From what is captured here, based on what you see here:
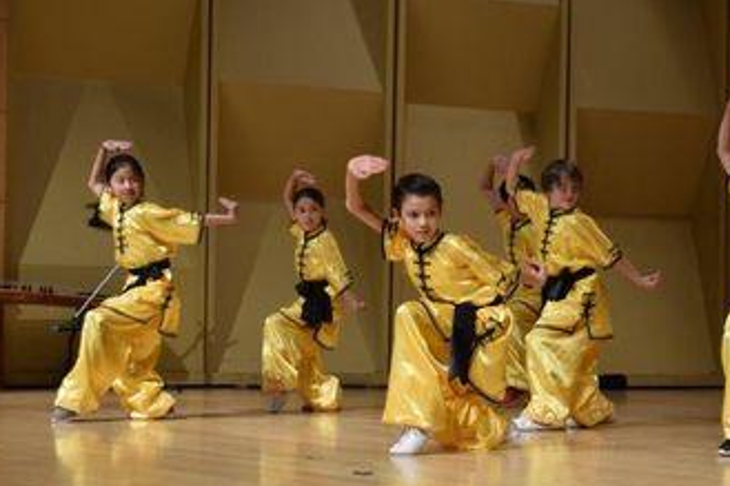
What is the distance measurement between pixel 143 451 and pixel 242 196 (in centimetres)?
538

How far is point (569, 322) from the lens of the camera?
271 inches

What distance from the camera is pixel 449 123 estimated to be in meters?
11.2

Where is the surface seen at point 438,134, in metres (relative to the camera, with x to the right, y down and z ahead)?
(0.53, -0.79, 11.16)

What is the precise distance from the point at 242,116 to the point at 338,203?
923mm

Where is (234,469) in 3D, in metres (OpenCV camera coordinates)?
(-0.41, 0.71, 4.83)

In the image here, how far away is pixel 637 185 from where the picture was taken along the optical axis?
11561 mm

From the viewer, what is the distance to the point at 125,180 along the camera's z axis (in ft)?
23.4

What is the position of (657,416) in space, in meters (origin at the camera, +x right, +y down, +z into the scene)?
(1.52, 0.90, 7.94)

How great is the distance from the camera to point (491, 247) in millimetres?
11236

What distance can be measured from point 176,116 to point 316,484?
6.49m

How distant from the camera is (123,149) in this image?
7574mm

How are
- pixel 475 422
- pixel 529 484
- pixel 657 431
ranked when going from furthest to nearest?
1. pixel 657 431
2. pixel 475 422
3. pixel 529 484

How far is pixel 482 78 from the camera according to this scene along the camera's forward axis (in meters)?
11.2

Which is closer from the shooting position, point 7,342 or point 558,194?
point 558,194

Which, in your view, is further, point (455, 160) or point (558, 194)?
point (455, 160)

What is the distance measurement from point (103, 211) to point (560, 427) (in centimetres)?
234

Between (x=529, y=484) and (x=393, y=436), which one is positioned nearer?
(x=529, y=484)

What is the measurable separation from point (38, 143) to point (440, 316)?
526 cm

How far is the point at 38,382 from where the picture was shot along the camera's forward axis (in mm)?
10026

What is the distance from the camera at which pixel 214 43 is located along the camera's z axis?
34.1 feet

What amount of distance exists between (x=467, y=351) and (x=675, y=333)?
21.0 ft

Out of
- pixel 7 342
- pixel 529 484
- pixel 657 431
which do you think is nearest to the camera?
pixel 529 484
